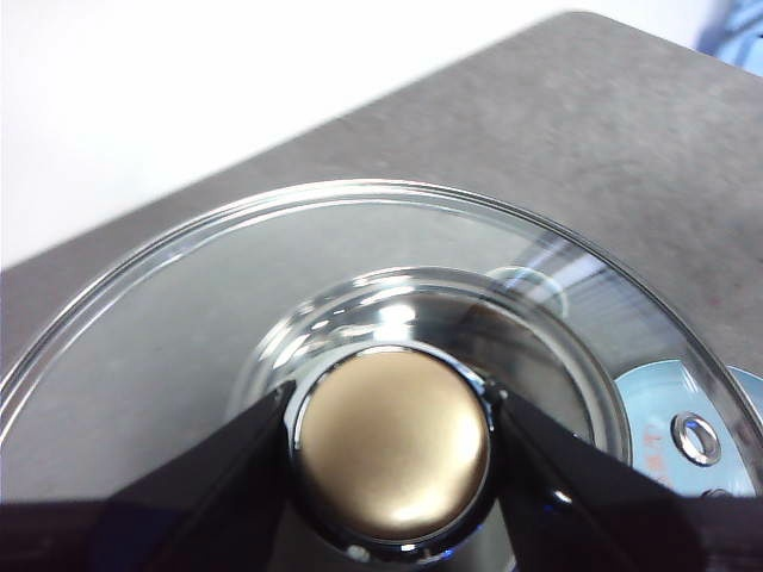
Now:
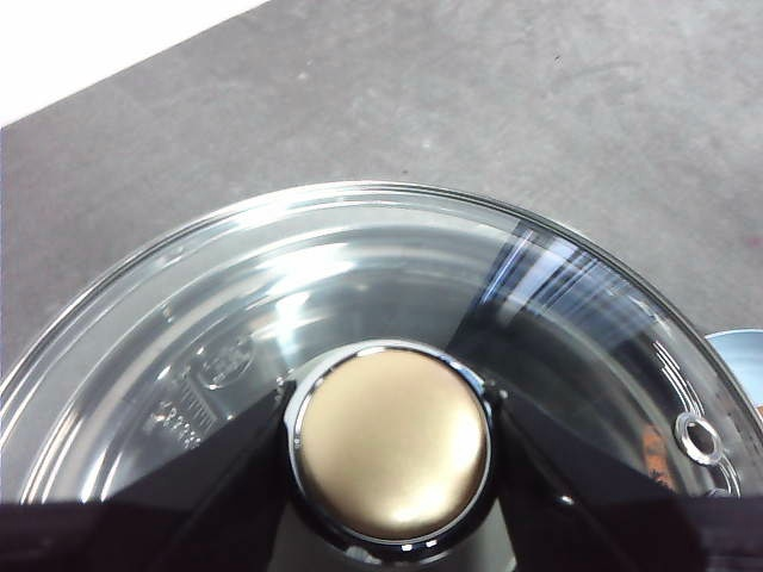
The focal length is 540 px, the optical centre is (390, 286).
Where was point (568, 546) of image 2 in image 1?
on the gripper
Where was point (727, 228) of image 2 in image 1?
[694, 290]
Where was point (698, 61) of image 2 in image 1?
[690, 162]
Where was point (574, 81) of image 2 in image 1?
[587, 174]
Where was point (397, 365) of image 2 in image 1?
moved
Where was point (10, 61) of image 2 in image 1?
[182, 147]
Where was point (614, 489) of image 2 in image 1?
on the gripper
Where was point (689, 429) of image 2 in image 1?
moved
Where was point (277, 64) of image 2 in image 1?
[363, 154]
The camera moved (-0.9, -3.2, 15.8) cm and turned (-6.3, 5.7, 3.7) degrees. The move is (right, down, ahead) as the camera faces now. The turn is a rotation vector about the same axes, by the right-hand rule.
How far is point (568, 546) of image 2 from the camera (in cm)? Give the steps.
Match in image 1: it moves with the camera, so can't triangulate
Depth by eye: about 8.3 cm
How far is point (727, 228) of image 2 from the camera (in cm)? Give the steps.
Match in image 1: (694, 290)
Lens distortion: small
Without the rotation = (694, 290) rotated by (6.3, -5.7, -3.7) degrees = (626, 214)
Shift in x = 626 - 727 = -101 px
Pixels from centre = 626 - 390 = 236 px
Depth = (focal length * move right - pixels from centre * move ahead) / shift = (540 * (-0.9) - 236 * 15.8) / (-101) = (-486 - 3728.8) / (-101) = -4214.8 / (-101) = 41.7 cm
